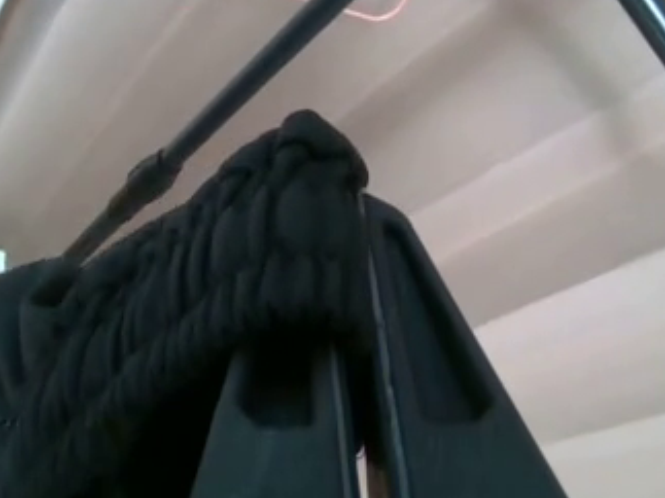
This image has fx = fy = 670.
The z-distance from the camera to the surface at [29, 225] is 1.139 metres.
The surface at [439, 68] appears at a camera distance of 0.666 metres.
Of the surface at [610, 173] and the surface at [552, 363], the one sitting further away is the surface at [552, 363].
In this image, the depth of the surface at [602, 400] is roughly 0.767 metres.
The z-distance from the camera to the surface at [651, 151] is 0.599 metres.
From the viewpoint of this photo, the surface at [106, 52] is 0.804 metres away.
